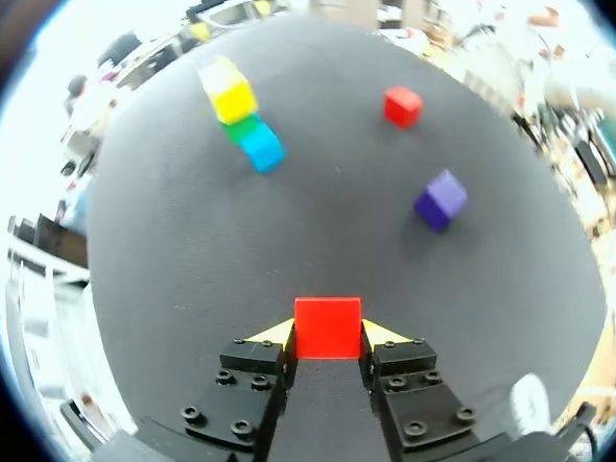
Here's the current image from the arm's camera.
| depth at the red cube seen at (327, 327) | 9.4 cm. |
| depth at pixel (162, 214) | 21.6 cm. |
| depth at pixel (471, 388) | 11.1 cm. |
